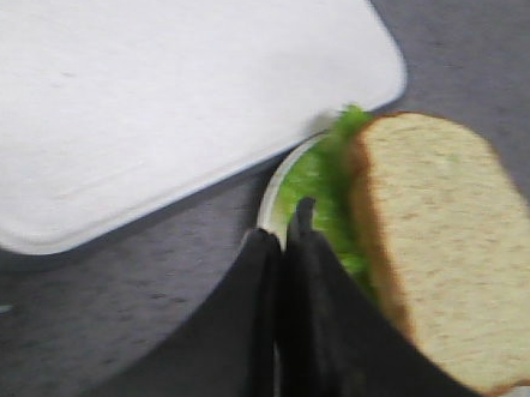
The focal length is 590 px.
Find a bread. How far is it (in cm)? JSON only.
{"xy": [446, 226], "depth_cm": 29.9}
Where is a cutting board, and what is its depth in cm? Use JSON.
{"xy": [126, 40], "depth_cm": 30.4}
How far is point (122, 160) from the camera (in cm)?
27.6
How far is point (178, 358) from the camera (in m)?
0.072
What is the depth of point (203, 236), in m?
0.290
